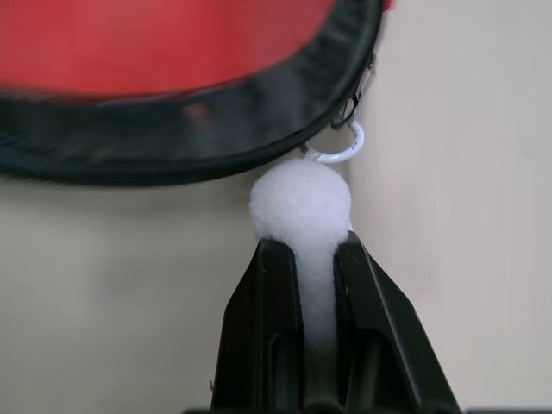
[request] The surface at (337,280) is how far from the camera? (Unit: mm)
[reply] About 69 mm
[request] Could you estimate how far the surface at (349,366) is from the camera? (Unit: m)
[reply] About 0.063 m
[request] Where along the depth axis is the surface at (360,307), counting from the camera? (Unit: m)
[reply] About 0.061 m
